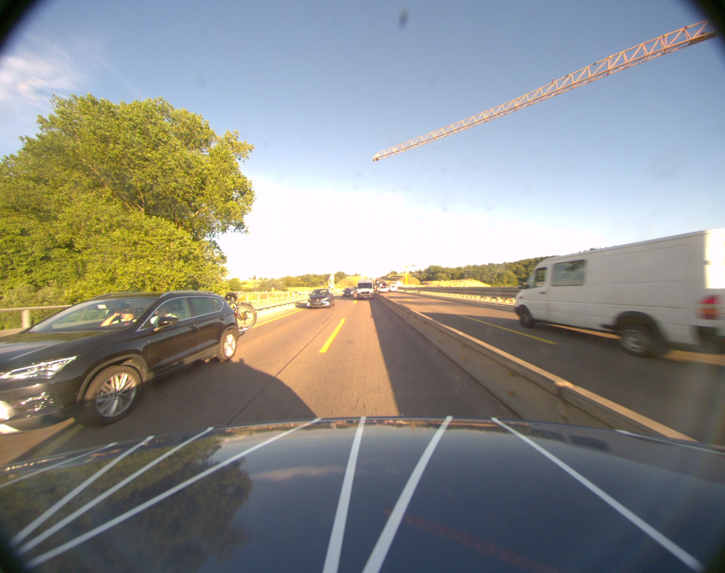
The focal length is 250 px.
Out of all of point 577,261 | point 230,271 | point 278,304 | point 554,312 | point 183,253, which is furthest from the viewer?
point 230,271

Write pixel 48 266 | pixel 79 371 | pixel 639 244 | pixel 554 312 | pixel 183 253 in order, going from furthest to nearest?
pixel 48 266, pixel 183 253, pixel 554 312, pixel 639 244, pixel 79 371

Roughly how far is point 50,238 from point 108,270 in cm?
2533

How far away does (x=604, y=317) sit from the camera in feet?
18.4

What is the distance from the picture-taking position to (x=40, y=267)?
41414mm

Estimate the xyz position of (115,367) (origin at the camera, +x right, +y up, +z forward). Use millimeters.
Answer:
(-2987, -937, 3059)

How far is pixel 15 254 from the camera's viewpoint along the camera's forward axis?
4070cm

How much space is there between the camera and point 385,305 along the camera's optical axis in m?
20.2

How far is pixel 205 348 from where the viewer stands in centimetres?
500

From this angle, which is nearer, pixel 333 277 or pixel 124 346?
pixel 124 346

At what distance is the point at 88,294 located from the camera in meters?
27.0

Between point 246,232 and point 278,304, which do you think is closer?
point 278,304

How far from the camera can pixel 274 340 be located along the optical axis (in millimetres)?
8526

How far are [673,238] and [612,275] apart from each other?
51.5 inches

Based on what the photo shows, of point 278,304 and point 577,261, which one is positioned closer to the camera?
point 577,261

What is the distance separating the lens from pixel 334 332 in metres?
9.64

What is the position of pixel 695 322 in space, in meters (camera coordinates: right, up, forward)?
(5.28, -0.53, 4.05)

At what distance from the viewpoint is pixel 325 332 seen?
9.53m

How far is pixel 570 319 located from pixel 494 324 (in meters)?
3.44

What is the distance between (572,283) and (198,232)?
3059 centimetres

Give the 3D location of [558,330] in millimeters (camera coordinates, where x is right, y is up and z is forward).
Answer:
(5360, -1117, 6998)

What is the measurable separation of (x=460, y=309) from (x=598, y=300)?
1027 cm

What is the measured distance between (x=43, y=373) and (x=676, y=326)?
8718 mm
